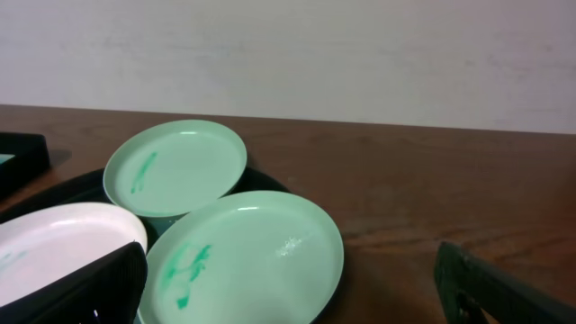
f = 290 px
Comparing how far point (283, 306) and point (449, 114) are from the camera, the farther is point (449, 114).
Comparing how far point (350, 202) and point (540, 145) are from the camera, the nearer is point (350, 202).
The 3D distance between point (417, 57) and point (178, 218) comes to 19 in.
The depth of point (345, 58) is 22 in.
